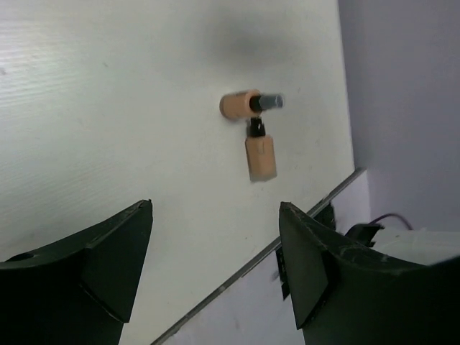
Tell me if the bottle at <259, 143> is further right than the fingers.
yes
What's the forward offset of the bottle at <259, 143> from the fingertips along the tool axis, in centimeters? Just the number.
22.6
